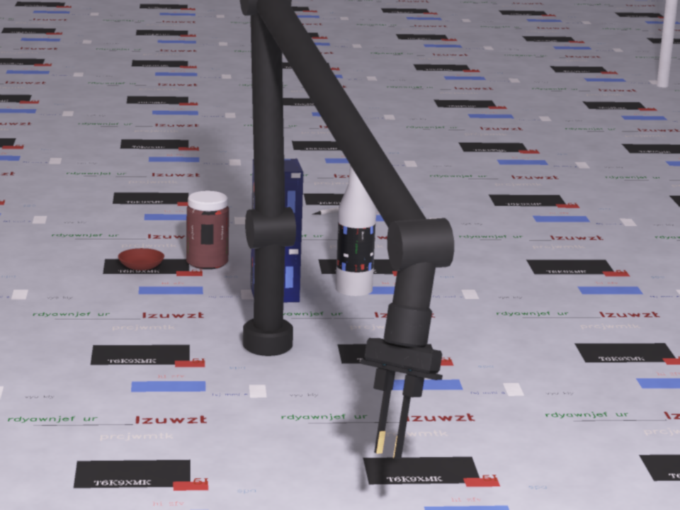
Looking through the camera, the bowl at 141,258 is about 260 centimetres away.
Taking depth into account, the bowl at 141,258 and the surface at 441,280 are 50 centimetres apart.
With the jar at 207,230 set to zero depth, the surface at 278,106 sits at -37 centimetres.
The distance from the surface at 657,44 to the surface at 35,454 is 283 centimetres.
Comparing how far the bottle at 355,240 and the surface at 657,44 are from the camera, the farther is the surface at 657,44.
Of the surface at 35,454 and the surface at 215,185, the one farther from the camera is the surface at 215,185.
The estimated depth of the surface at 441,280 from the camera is 257 centimetres.
